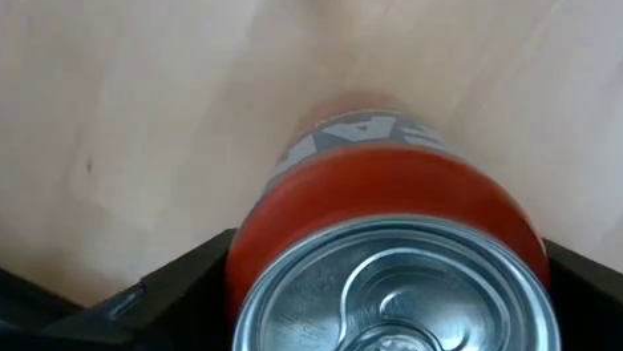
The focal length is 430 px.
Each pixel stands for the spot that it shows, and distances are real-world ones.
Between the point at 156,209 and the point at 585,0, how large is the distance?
0.700 ft

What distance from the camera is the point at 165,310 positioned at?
6.5 cm

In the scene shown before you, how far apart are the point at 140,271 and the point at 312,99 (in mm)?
127

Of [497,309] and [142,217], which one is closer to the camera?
[497,309]

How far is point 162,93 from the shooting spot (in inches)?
7.70

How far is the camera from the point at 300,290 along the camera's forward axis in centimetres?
7.9

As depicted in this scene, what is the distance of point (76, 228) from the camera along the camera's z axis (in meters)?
0.219

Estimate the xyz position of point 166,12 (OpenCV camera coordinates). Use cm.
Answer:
(-6.2, -7.0, 18.5)

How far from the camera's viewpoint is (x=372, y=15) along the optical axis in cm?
18.1

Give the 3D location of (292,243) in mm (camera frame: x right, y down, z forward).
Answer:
(-3, 12, 78)

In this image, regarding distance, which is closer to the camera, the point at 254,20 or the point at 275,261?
the point at 275,261

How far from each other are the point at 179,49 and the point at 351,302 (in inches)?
5.88

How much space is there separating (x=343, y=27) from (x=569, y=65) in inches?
3.90

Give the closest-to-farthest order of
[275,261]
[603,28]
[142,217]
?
1. [275,261]
2. [603,28]
3. [142,217]

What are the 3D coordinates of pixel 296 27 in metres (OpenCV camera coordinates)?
(-0.006, -0.063, 0.184)

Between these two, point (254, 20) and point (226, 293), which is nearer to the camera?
point (226, 293)

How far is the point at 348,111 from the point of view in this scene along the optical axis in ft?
0.635

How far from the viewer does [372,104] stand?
0.629 feet

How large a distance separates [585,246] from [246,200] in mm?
167

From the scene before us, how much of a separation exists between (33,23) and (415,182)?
0.191 meters

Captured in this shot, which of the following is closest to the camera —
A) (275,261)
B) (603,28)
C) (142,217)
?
(275,261)

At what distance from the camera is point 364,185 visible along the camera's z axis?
0.262 ft

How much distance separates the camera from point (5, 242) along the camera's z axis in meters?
0.223
